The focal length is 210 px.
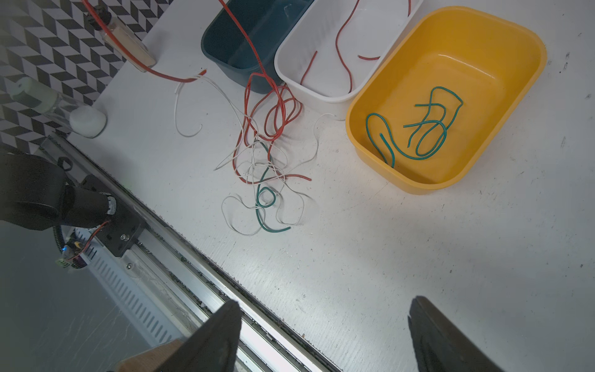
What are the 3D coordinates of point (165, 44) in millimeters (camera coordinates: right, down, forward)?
(-390, -361, 544)

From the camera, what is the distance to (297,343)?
272mm

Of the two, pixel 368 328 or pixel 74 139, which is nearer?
pixel 368 328

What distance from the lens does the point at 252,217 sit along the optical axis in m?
0.347

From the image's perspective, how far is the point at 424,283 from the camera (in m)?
0.259

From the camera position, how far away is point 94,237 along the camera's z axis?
0.381 meters

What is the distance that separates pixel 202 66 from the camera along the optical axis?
18.86 inches

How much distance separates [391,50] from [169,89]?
501 mm

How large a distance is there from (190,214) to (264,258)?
168 millimetres

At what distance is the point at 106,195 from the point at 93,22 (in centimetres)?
35.6

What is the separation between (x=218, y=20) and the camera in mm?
405

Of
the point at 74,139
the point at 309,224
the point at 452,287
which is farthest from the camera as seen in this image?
the point at 74,139

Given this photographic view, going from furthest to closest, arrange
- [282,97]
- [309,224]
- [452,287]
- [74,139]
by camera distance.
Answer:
[74,139] > [282,97] > [309,224] > [452,287]

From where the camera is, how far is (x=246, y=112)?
40.6 cm

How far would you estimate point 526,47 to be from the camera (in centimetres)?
26.1

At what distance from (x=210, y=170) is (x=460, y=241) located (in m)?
0.415

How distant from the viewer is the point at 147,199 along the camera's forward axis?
40.2 centimetres

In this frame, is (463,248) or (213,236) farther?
(213,236)

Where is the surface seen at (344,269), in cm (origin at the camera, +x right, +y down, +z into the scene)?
(4.0, 9.9, 28.2)

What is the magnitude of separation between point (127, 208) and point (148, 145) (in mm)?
140

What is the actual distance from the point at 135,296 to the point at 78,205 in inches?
6.37

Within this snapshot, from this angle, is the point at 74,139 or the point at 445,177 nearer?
the point at 445,177

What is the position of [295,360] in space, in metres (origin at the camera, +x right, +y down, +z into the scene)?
(-0.026, 0.201, 0.264)
